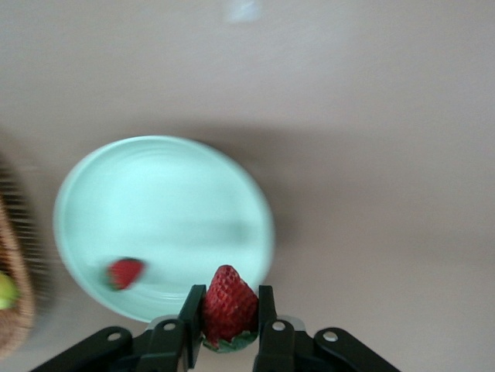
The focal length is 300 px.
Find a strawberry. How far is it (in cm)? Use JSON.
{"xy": [229, 304], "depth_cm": 13.7}
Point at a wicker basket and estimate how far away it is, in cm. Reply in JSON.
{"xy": [18, 316], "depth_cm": 31.1}
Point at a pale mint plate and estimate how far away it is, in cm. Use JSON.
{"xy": [167, 208], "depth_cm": 29.3}
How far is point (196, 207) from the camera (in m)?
0.29
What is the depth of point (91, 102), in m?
0.27
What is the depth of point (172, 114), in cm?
26.9
